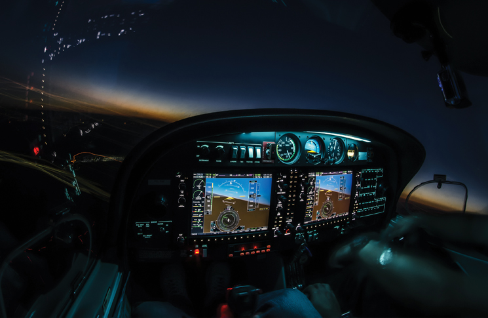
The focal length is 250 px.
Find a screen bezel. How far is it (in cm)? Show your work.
Position in the image: (233, 233)
Opposite edges: (187, 223), (274, 189)
Apparent size = sqrt((274 - 187)**2 + (223 - 189)**2) = 93 px
True size ~ 24.9 cm
Depth = focal length * true size / apparent size = 250 * 24.9 / 93 = 66.9 cm
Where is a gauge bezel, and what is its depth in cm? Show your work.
Position in the image: (296, 147)
Opposite edges: (290, 133), (290, 164)
Apparent size = 164 - 133 = 31 px
True size ~ 8.3 cm
Depth = focal length * true size / apparent size = 250 * 8.3 / 31 = 66.9 cm
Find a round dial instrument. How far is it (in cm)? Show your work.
Position in the image: (288, 148)
Opposite edges: (288, 134), (288, 164)
Apparent size = 164 - 134 = 30 px
True size ~ 8.1 cm
Depth = focal length * true size / apparent size = 250 * 8.1 / 30 = 67.5 cm
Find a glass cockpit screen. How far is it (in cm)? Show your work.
Position in the image: (230, 203)
Opposite edges: (191, 210), (270, 197)
Apparent size = sqrt((270 - 191)**2 + (210 - 197)**2) = 80 px
True size ~ 20.3 cm
Depth = focal length * true size / apparent size = 250 * 20.3 / 80 = 63.4 cm
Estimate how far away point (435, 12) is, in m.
0.426
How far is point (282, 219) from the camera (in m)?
0.679
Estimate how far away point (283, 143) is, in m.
0.673
